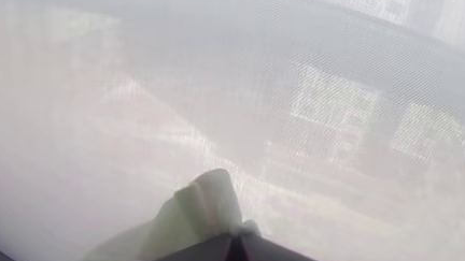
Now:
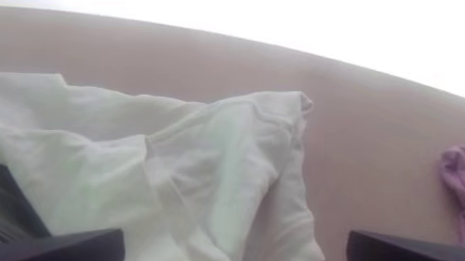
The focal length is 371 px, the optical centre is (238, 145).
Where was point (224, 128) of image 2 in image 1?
out of view
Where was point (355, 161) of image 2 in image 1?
out of view
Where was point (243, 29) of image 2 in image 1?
hidden
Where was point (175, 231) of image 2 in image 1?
out of view
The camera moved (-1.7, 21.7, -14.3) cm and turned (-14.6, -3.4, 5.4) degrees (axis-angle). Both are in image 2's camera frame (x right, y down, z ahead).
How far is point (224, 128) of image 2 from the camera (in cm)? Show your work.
In image 1: out of view, so can't triangulate
Estimated depth ≈ 23.8 cm
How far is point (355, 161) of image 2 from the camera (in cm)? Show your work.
In image 1: out of view, so can't triangulate
Estimated depth ≈ 28.3 cm
